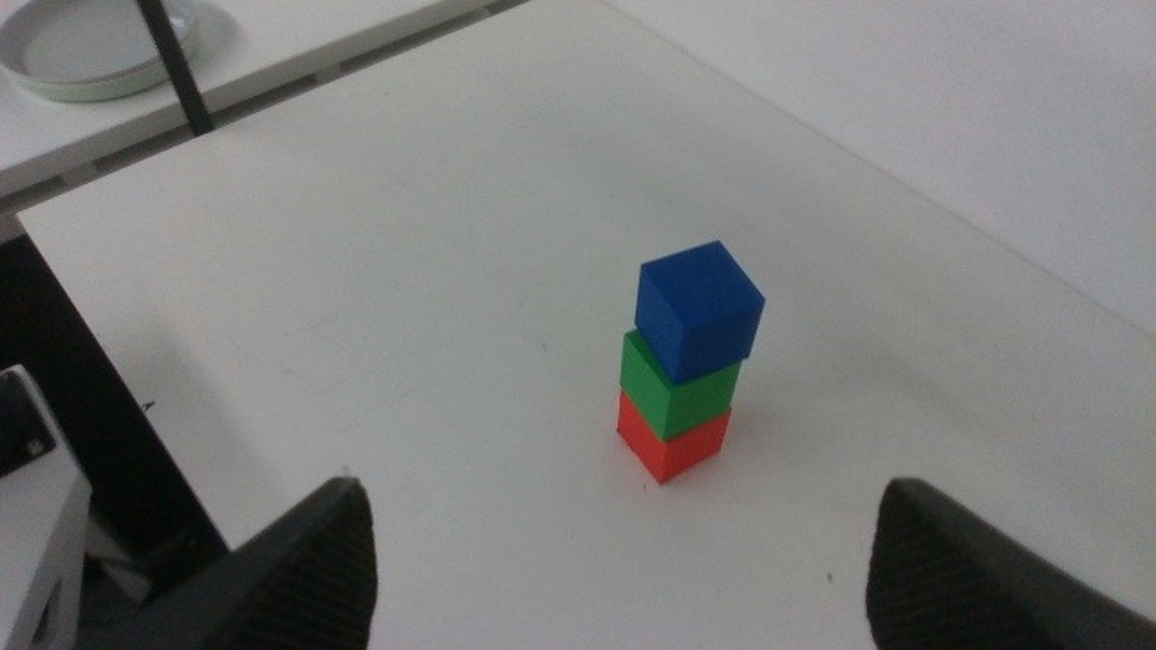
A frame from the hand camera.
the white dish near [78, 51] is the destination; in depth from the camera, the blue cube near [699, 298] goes farther
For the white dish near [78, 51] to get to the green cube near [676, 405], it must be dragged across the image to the right.
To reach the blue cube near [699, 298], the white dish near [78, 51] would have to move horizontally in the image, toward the right.
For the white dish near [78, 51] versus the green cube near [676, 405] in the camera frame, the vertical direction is up.
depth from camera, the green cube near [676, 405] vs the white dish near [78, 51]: closer
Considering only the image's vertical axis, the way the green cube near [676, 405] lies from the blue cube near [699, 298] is down.
